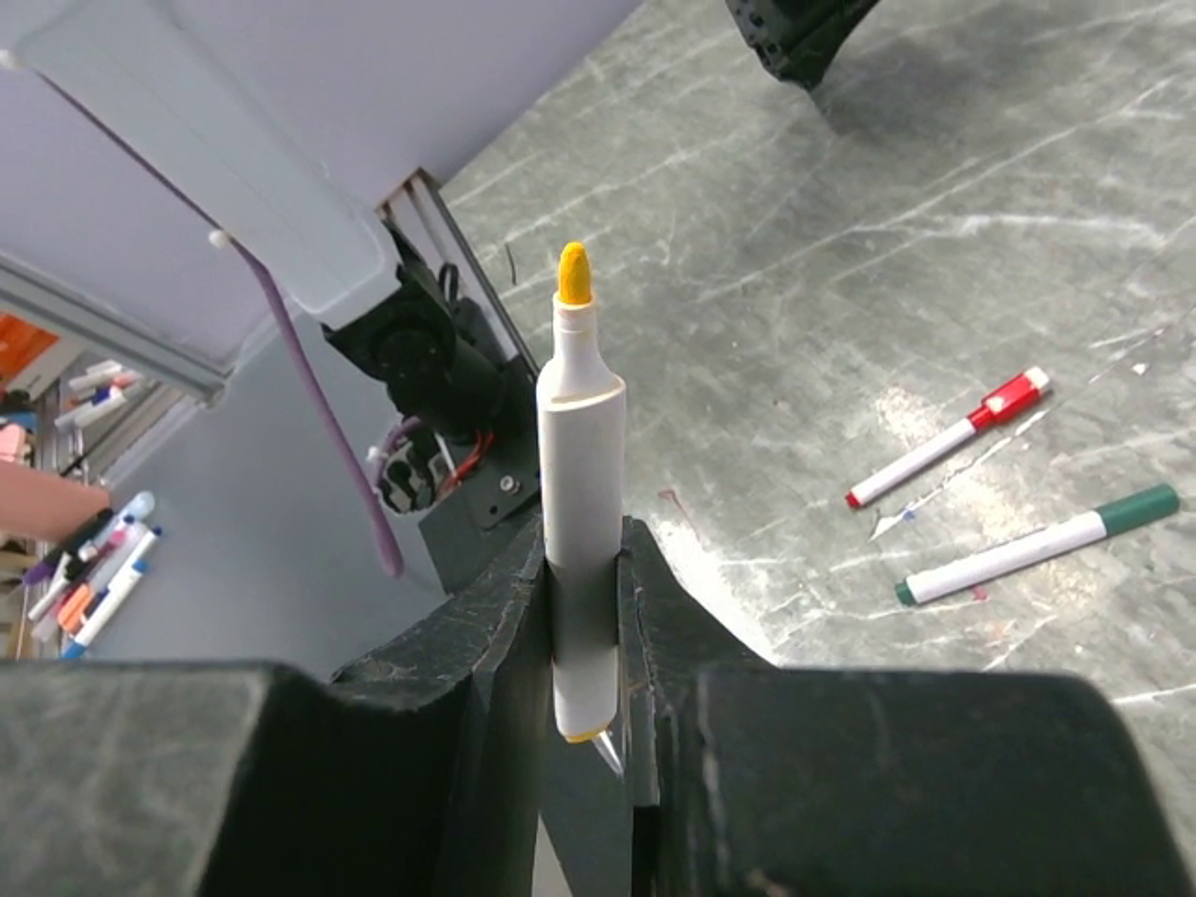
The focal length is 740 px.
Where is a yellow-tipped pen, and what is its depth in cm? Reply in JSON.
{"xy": [574, 266], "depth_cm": 9.1}
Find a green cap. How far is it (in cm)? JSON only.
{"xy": [1124, 514], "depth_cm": 31.8}
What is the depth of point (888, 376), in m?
0.402
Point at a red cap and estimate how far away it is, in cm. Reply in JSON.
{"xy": [1028, 387], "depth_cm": 35.2}
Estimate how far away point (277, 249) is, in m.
0.365
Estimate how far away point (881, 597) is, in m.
0.360
